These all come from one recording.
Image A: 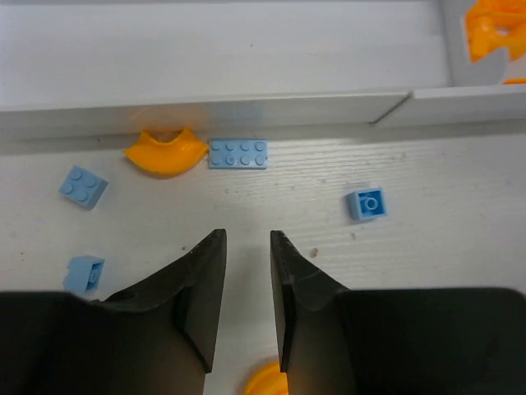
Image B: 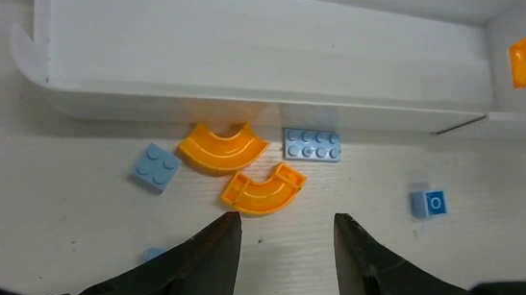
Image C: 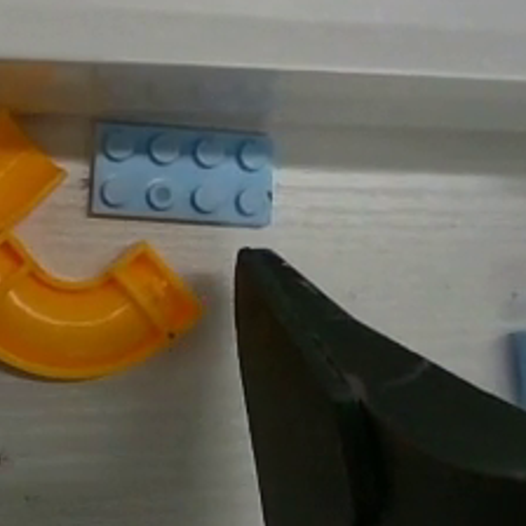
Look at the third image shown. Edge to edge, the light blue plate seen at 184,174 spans 17 mm.
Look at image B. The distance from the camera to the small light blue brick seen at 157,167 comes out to 166 mm.
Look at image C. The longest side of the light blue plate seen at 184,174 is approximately 32 mm.
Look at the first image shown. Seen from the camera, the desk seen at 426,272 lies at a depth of 184 mm.
